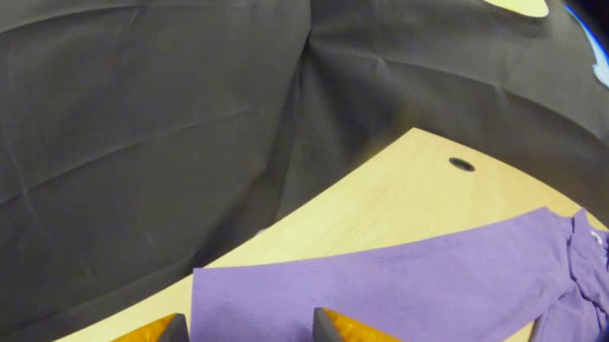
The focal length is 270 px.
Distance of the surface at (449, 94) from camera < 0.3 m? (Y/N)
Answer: N
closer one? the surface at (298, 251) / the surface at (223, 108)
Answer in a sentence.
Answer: The nearer to the camera, of the surface at (298, 251) and the surface at (223, 108), is the surface at (298, 251).
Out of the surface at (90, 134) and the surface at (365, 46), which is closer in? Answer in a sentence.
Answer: Weighing the surface at (90, 134) against the surface at (365, 46) for camera distance, the nearer is the surface at (90, 134).
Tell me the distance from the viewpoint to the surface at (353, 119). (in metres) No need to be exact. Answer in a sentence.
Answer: The camera is separated from the surface at (353, 119) by 0.89 m.
